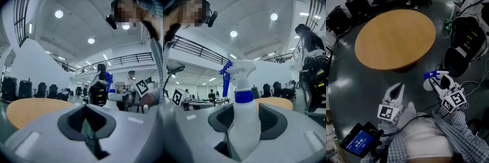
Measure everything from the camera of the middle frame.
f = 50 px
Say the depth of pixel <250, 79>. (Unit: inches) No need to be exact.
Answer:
129 inches
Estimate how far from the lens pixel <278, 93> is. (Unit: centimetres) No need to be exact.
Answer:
182 centimetres
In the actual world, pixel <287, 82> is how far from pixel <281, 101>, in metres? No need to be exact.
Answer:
2.88 metres
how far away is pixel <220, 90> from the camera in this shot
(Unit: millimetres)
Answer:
5966 millimetres
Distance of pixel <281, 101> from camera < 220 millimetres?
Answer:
nope
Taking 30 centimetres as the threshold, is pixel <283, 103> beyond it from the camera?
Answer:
yep
